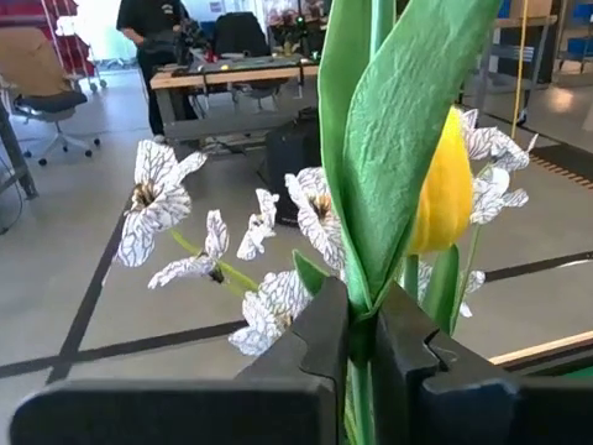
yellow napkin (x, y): Yellow napkin not visible
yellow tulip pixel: 445,186
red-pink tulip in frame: No
